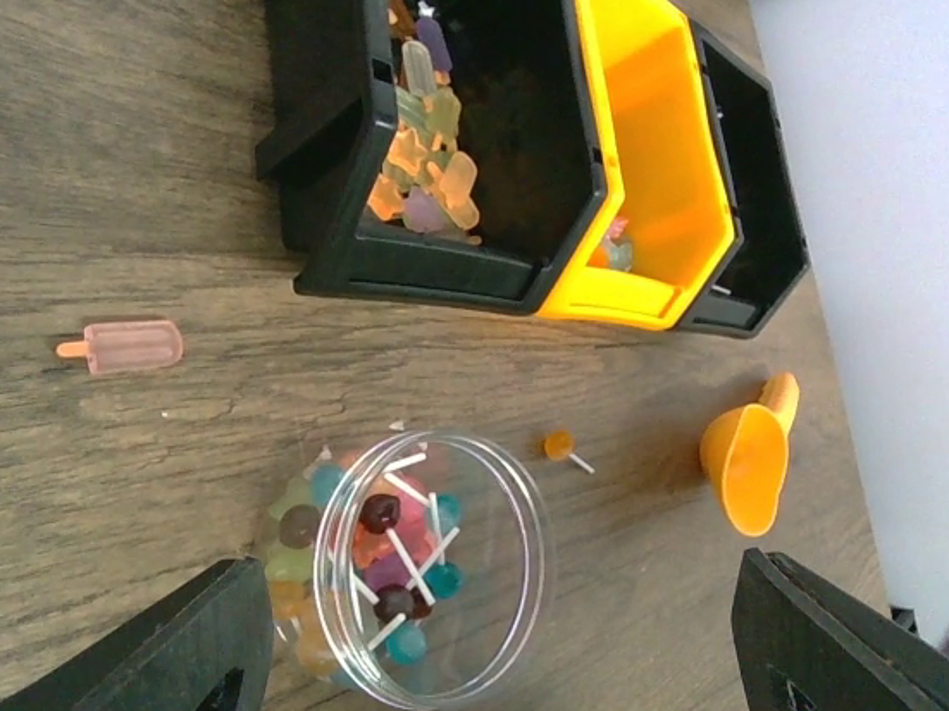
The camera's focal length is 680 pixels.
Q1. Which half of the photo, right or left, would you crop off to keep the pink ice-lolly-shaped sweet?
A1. Right.

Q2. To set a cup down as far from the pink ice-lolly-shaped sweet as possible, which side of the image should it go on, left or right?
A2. Right.

